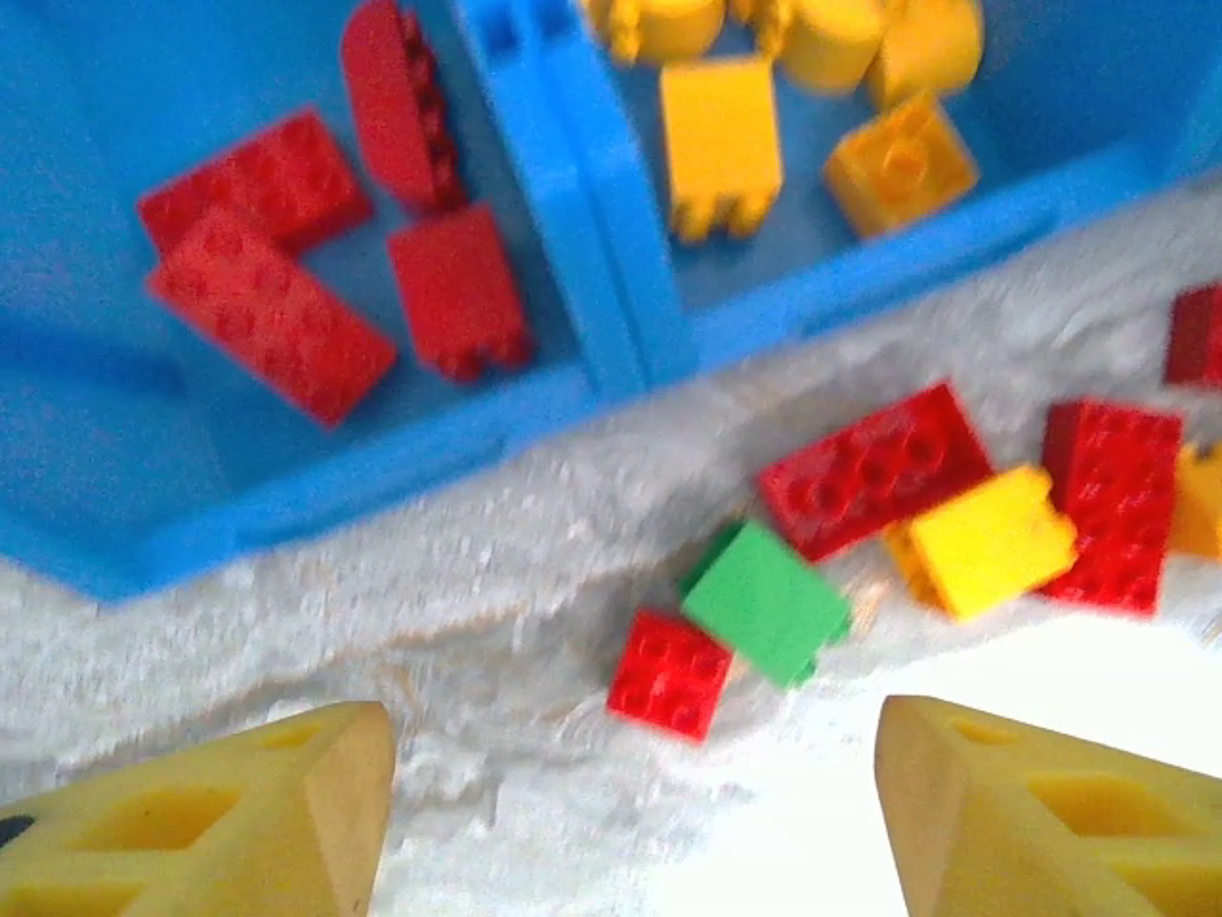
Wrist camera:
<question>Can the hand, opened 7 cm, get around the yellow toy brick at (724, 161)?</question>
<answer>yep</answer>
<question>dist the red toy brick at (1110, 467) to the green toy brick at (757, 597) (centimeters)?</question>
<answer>11.5</answer>
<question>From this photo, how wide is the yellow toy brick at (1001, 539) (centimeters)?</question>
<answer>3.2</answer>
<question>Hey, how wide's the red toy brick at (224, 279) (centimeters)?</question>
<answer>3.2</answer>
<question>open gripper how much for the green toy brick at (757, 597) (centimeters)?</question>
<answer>4.0</answer>
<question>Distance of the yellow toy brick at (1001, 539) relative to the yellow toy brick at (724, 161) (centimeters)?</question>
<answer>13.4</answer>
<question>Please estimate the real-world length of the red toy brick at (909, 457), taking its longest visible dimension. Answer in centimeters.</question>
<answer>6.4</answer>
